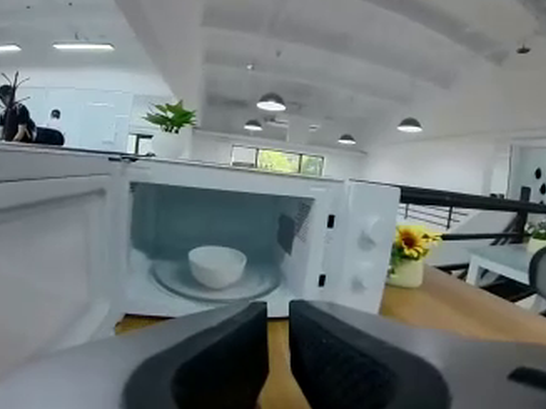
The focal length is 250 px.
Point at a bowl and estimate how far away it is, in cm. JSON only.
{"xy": [217, 264], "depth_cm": 40.4}
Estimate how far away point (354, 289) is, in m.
0.39
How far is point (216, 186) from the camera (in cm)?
35.2
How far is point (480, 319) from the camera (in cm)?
41.2
